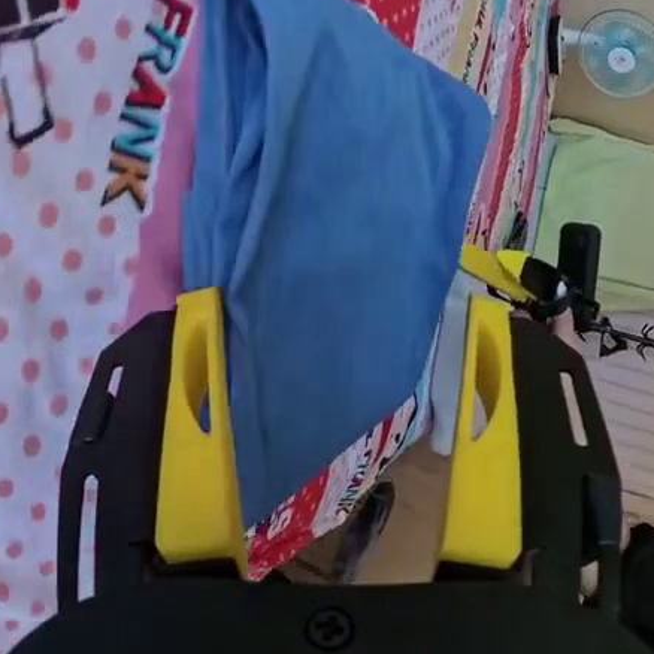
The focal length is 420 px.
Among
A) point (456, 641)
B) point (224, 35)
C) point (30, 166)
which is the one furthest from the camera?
point (224, 35)

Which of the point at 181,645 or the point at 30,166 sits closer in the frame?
the point at 181,645

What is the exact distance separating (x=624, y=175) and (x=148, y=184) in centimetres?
263.9

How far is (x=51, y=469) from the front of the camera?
154mm

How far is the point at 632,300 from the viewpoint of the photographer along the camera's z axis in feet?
6.851

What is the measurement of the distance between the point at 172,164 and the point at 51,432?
127mm

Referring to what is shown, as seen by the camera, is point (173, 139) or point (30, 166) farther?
point (173, 139)

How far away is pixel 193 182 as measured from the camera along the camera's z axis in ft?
0.608

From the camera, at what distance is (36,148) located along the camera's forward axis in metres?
0.119

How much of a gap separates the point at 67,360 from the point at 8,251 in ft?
0.168

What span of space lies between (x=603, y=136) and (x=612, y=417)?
5.672 ft

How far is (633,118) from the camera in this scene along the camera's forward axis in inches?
68.20

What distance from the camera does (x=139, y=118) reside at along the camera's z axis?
15.2cm

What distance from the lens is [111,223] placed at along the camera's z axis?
0.514 feet

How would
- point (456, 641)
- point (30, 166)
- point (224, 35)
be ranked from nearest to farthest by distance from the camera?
point (456, 641) < point (30, 166) < point (224, 35)

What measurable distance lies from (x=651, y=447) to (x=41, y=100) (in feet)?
10.217

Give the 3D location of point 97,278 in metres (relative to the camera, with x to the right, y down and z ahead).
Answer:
(-0.095, -0.019, 0.159)

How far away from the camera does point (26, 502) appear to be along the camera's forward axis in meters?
0.143

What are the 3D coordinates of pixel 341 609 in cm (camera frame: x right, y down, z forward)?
(0.1, 3.9, 5.1)

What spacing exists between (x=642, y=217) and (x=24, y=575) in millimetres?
2749

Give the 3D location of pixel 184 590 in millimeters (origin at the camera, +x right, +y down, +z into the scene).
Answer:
(-21, 38, 52)

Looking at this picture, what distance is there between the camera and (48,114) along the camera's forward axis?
0.386 ft

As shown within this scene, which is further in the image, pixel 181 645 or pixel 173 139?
pixel 173 139
